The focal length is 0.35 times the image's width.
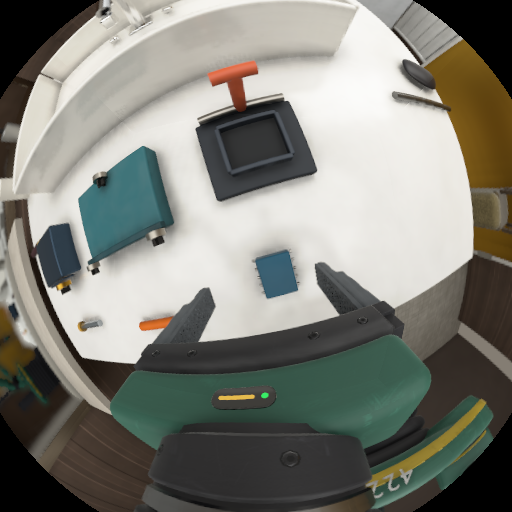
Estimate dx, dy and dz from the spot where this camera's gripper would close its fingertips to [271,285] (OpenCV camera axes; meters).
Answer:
(0.013, 0.006, 0.047)

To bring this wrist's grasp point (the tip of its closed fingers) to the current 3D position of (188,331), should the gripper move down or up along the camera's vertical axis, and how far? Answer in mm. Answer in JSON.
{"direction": "down", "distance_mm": 24}

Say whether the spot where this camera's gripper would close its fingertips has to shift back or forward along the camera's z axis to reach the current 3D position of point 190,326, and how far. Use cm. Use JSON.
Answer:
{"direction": "back", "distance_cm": 5.8}

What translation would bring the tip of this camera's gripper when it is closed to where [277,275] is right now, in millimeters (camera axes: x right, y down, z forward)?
(20, -7, 44)

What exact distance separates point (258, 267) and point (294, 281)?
50 millimetres

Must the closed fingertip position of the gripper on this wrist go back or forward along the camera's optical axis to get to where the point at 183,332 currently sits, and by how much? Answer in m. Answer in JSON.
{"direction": "back", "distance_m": 0.070}

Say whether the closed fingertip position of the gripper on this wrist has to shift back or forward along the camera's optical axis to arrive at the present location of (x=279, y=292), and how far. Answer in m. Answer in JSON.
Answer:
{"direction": "forward", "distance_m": 0.049}

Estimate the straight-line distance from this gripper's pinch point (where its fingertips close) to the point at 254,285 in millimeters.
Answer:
69

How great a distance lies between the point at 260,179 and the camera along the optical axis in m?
0.200

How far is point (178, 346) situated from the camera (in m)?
0.072

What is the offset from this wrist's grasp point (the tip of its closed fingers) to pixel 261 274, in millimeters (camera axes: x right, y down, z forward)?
(0, -8, 44)

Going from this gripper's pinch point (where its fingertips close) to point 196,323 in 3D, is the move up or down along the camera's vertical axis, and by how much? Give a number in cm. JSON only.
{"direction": "down", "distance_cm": 2.3}

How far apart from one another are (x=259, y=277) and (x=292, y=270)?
47 millimetres

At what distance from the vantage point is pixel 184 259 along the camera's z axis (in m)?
0.245

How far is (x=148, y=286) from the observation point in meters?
0.259

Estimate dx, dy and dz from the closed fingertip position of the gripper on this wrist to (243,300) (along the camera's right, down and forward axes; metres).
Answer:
(-0.025, 0.033, 0.073)

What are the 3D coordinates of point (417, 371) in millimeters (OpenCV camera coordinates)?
(44, 31, 28)

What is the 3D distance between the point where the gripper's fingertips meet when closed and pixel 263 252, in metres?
0.067

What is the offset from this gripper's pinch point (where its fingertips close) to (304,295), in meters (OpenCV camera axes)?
(0.063, 0.026, 0.068)

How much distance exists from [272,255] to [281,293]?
5.2 cm
